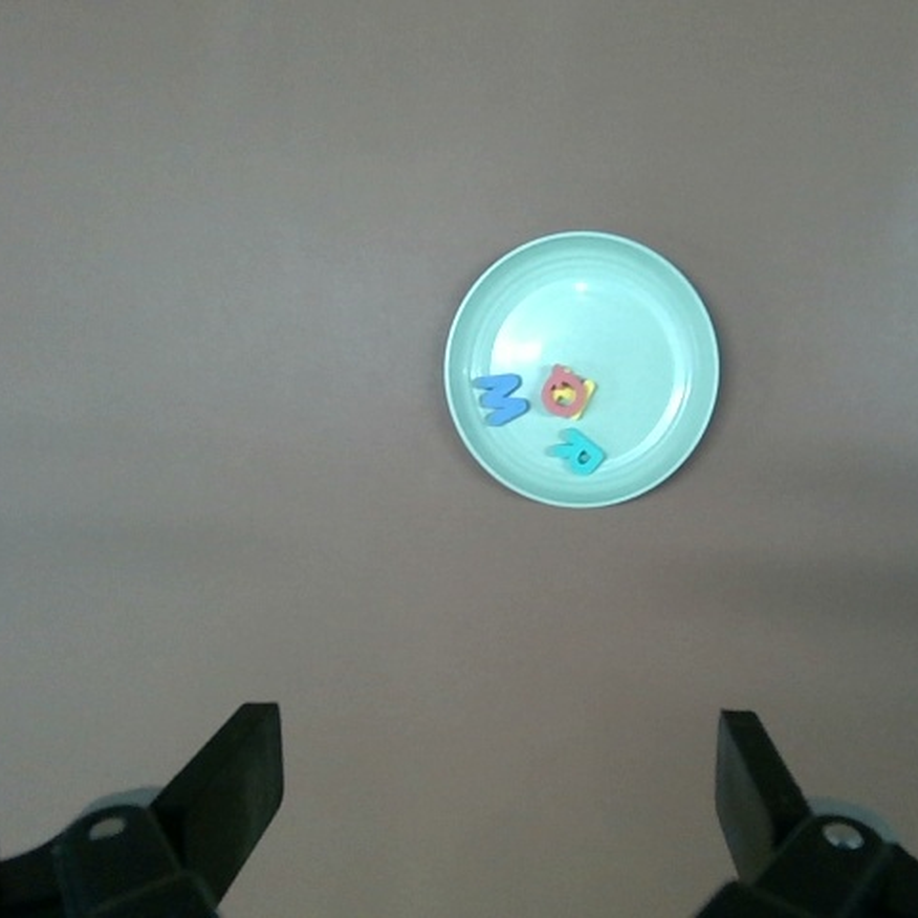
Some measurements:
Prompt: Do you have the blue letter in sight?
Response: yes

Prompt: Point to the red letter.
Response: (557, 391)

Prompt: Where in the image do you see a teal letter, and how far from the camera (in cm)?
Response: (578, 454), 56cm

